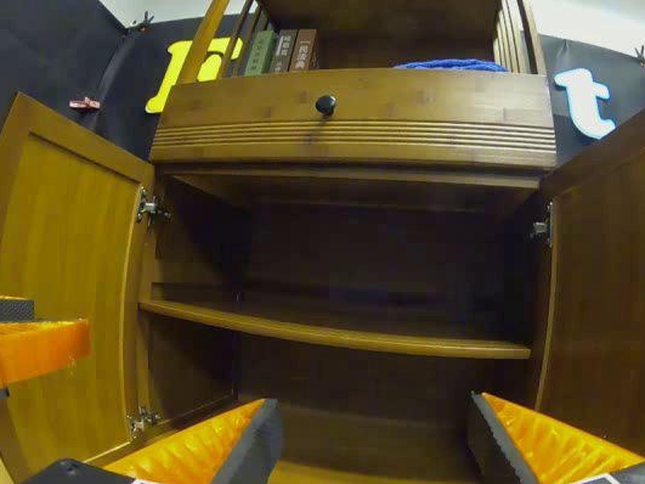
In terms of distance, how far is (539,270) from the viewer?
389 mm

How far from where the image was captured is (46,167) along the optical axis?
0.336 m

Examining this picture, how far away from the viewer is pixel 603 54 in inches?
35.86

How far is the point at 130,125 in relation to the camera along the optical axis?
102.3 centimetres

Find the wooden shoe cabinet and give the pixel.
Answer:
[356, 129]

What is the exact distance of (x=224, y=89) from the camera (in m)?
0.511

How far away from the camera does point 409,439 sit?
64.6cm

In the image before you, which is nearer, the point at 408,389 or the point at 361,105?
the point at 361,105

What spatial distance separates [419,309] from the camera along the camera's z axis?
2.350 ft

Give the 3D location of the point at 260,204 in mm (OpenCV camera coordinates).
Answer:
(-130, -86, 800)

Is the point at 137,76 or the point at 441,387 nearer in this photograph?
the point at 441,387

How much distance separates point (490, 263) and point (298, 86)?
0.509 m

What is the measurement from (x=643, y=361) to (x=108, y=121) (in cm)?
132.5

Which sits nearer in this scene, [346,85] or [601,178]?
[601,178]

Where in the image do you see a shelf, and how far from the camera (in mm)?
[332, 330], 492 mm

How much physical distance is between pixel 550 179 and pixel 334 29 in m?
0.746

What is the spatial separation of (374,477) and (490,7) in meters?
1.058

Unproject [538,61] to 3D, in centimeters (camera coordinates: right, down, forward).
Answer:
(28.6, -27.7, 41.4)

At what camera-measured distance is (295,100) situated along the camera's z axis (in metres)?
0.476
